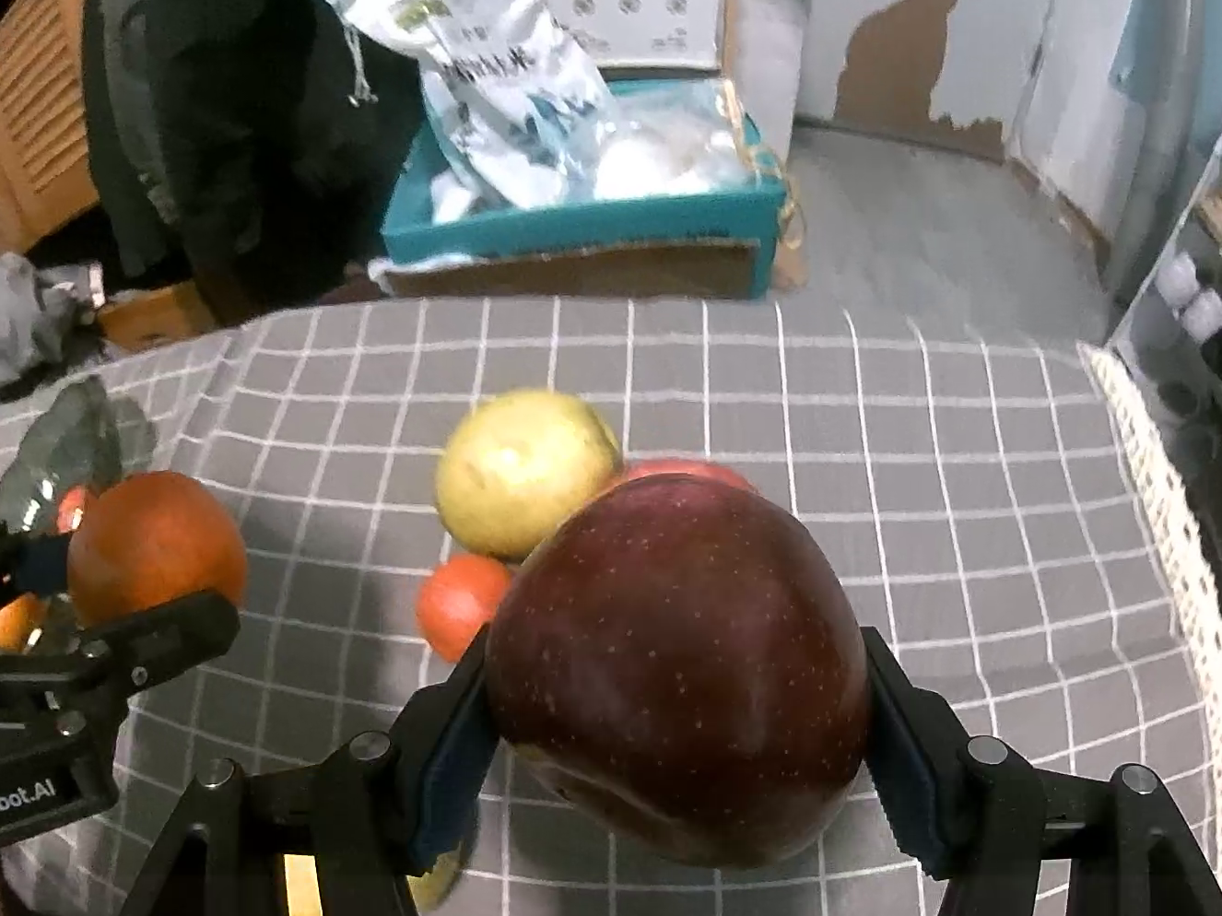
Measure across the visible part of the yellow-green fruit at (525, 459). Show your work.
Physical size ≈ 7.5 cm
Endpoints: (447, 528), (588, 405)
Size in the image = √((588 - 447)² + (528 - 405)²) = 187 px
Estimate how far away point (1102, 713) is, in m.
0.194
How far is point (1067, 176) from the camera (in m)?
1.152
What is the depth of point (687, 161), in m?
0.449
